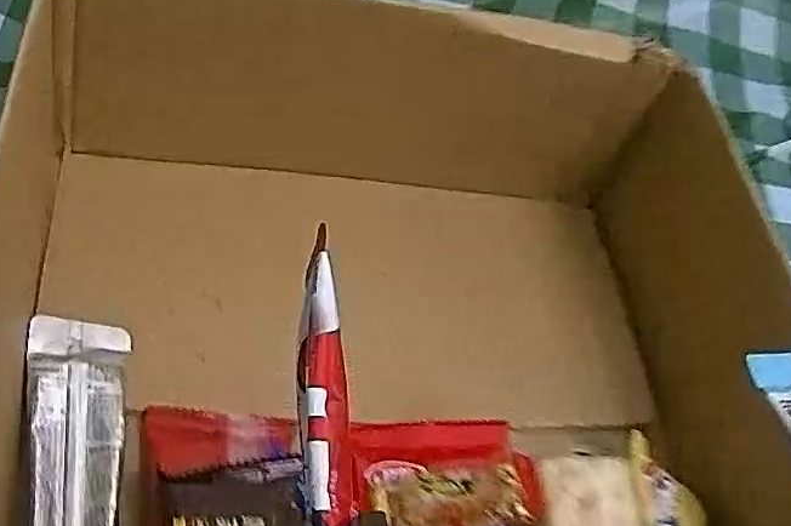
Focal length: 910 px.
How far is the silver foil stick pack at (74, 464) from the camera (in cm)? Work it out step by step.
Real span ≈ 3.3 cm
Endpoints: (26, 464), (122, 465)
Span in pixels = √((122 - 26)² + (465 - 464)²) = 96 px
Distance from the camera = focal length × real span / span in pixels = 910 × 3.3 / 96 = 31.3 cm
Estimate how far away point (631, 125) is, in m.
0.399
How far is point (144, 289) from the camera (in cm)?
36.2
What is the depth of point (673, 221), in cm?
37.8
